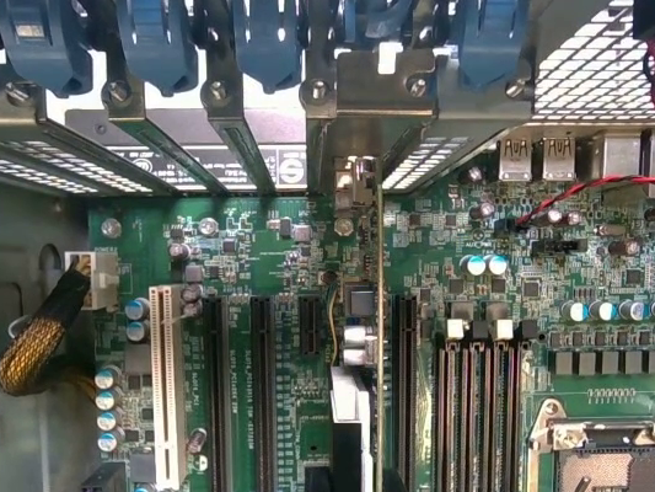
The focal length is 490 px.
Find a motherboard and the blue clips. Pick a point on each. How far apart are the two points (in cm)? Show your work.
Motherboard: at (234, 246), depth ~ 21.0 cm
Blue clips: at (275, 37), depth ~ 8.5 cm
Gap in the image plane ~ 3.7 cm
Depth gap = 21.0 - 8.5 = 12.5 cm
Distance = sqrt(gap in the image plane**2 + depth gap**2) = sqrt(3.7**2 + 12.5**2) = 13.0 cm
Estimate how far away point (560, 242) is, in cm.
20.6
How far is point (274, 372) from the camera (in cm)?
21.4
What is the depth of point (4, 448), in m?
0.162
